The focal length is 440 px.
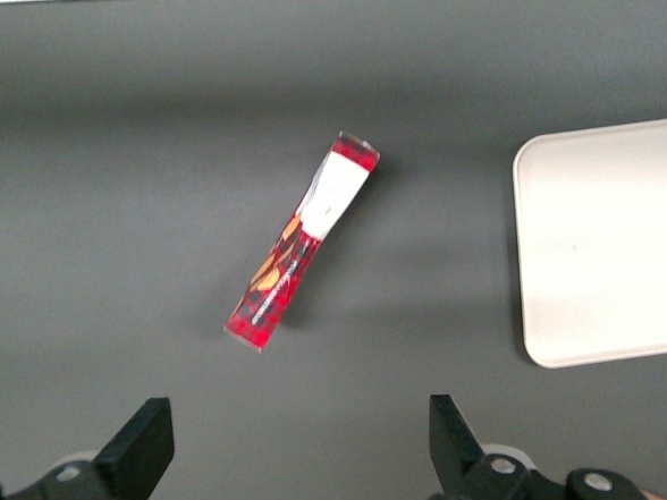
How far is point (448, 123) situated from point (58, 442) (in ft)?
1.924

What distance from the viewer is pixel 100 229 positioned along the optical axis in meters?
0.487

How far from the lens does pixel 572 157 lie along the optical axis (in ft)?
1.606

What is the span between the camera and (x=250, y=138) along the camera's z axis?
1.575ft

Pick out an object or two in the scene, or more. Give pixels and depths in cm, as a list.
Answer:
- cookie box [301,243]: 38.6 cm

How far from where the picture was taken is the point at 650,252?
0.506 meters

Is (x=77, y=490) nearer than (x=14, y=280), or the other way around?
(x=77, y=490)

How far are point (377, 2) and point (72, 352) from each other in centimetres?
51.7

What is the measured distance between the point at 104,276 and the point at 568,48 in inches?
22.38

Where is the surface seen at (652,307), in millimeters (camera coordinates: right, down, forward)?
(375, 68, 514)

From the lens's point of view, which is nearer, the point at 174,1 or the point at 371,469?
the point at 174,1

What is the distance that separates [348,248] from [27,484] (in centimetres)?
47.9

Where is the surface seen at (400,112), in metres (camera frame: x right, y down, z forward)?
(0.073, -0.149, 0.481)

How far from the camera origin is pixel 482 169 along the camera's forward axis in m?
0.490

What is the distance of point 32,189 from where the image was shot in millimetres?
480

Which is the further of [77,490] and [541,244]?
[541,244]

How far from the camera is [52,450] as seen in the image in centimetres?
51.6

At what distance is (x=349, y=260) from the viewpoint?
0.499 metres
